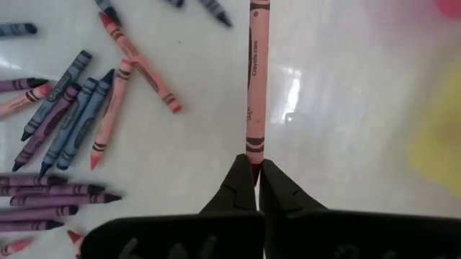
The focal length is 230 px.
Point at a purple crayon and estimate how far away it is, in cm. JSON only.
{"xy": [55, 115], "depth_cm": 17.9}
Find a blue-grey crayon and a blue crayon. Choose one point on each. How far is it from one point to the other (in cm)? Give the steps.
Blue-grey crayon: at (81, 62), depth ≈ 17.5 cm
Blue crayon: at (104, 85), depth ≈ 17.5 cm
Difference across the image ≈ 2.6 cm
Depth difference = 17.5 − 17.5 = 0.0 cm
Distance = √(difference across the image² + depth difference²) = √(2.6² + 0.0²) = 2.6 cm
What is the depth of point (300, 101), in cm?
20.2
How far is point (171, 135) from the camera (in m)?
0.202
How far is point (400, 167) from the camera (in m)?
0.206
